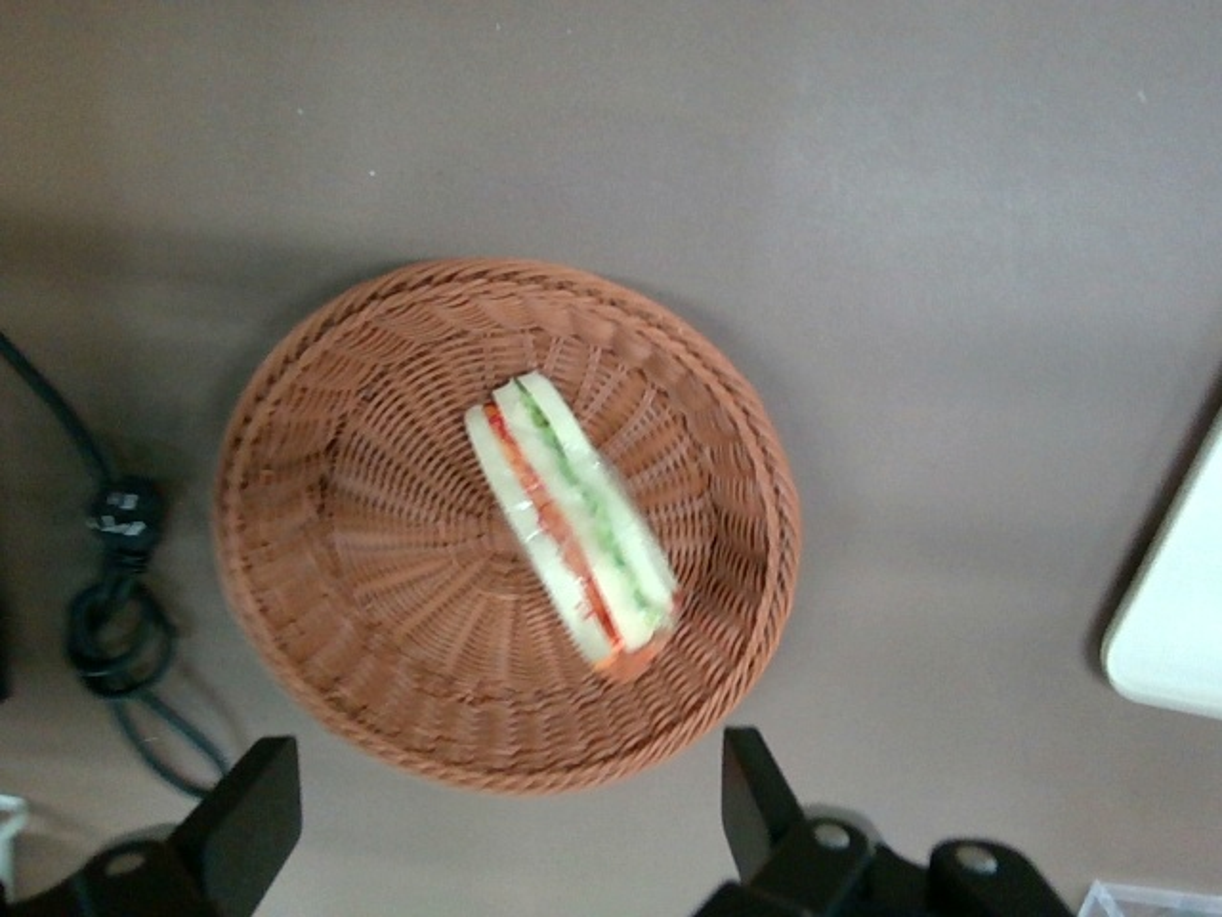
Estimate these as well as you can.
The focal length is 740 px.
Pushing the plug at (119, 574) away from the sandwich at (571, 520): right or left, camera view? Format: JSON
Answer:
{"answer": "left"}
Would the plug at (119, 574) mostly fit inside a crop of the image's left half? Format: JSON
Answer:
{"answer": "yes"}
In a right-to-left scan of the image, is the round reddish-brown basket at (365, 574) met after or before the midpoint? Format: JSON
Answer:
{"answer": "after"}
